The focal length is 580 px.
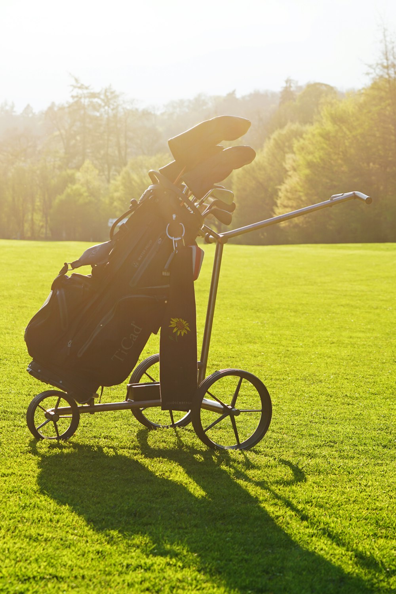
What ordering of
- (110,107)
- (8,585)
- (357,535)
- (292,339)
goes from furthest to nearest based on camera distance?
(110,107)
(292,339)
(357,535)
(8,585)

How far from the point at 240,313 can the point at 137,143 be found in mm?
53345

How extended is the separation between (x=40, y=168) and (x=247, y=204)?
63.7 ft

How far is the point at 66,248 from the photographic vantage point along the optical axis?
21.7m

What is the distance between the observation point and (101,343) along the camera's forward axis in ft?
11.7

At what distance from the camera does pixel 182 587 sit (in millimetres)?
2236

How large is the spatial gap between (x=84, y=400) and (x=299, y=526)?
1.54 meters

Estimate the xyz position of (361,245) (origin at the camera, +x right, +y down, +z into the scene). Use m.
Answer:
(7.47, -2.35, 26.70)

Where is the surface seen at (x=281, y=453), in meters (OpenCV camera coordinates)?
(0.53, 1.00, 3.72)

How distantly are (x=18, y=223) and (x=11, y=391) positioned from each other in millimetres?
52401

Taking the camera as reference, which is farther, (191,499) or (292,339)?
(292,339)

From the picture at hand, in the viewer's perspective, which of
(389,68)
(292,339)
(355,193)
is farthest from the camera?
(389,68)

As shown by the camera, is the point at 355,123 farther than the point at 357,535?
Yes

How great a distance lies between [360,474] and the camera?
3.41 meters

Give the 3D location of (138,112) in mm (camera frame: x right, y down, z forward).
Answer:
(-5905, -18388, 58250)

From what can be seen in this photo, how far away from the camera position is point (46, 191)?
2137 inches

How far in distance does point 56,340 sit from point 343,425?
86.8 inches

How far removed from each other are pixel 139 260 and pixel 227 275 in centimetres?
1105

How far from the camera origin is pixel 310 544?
2.57m

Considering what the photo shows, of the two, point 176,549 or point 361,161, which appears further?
point 361,161

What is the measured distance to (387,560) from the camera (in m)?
2.46

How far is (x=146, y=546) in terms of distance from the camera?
98.0 inches

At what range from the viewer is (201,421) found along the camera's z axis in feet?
14.2
